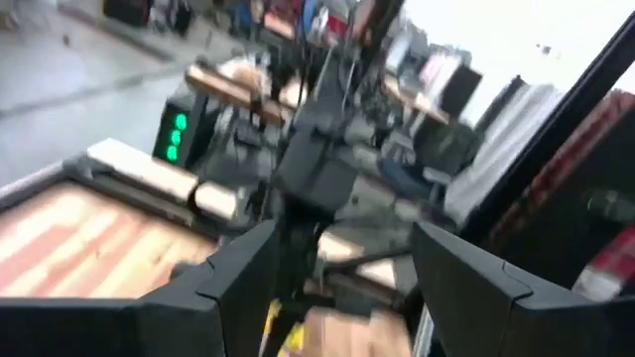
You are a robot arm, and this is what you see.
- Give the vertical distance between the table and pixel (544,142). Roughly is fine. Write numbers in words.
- Forty-three centimetres.
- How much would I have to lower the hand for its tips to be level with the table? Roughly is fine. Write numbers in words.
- Thirty-nine centimetres.
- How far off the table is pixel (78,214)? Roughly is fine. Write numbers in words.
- Zero centimetres.
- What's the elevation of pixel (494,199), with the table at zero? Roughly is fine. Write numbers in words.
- Thirty-one centimetres.
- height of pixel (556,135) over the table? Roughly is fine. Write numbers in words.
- Forty-five centimetres.
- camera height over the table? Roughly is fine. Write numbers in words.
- Forty-four centimetres.
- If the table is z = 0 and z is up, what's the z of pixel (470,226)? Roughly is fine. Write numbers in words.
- Twenty-five centimetres.
